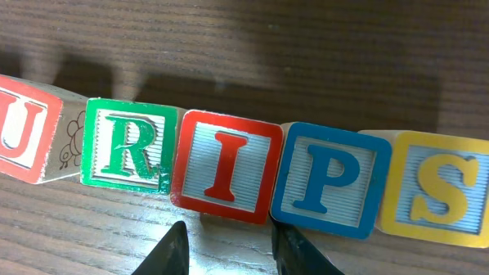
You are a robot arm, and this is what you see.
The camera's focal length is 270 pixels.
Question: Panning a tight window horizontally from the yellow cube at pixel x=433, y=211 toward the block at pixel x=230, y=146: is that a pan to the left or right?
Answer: left

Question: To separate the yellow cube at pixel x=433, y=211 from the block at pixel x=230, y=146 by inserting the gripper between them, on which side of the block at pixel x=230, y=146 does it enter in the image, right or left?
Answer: right

